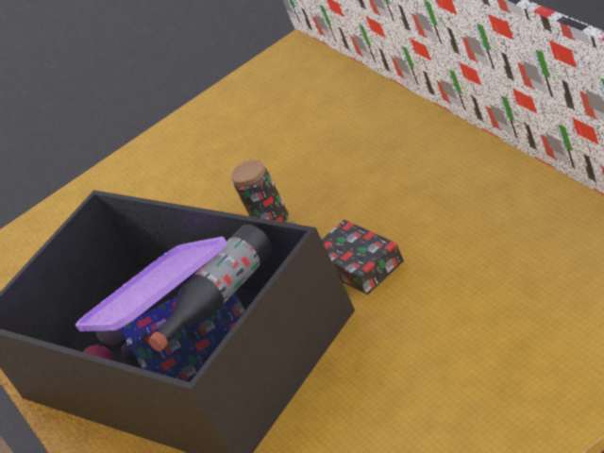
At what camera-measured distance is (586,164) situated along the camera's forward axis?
8.320 feet

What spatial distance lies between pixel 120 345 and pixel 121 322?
379mm

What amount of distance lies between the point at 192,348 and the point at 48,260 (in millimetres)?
396

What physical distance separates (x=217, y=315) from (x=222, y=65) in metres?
2.902

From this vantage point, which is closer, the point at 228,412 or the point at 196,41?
the point at 228,412

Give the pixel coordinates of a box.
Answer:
[361,256]

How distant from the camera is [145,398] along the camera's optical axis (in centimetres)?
236.7

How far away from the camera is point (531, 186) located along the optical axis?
8.693 feet

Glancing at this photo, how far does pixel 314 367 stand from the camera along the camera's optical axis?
248.6 centimetres

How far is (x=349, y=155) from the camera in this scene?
2954 mm

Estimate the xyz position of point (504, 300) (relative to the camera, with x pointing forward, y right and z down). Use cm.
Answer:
(243.7, 37.0, 13.5)

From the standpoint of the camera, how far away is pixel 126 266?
2895 mm

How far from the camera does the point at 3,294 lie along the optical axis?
2642 millimetres

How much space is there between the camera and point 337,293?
2.513m

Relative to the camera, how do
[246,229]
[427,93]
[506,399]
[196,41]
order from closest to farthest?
[506,399] → [246,229] → [427,93] → [196,41]

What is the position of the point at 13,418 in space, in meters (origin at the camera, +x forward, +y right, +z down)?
(4.129, -0.893, 0.595)

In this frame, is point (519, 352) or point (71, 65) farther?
point (71, 65)

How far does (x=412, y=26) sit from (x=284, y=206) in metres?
0.468

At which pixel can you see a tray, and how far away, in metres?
(150, 285), 2.553 metres
